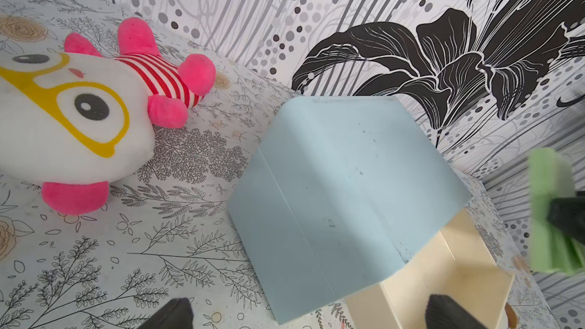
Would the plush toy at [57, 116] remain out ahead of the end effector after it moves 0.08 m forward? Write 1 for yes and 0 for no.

1

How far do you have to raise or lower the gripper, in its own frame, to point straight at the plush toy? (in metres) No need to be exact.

up: 0.03

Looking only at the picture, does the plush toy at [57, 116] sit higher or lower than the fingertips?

higher

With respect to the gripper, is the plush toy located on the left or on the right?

left

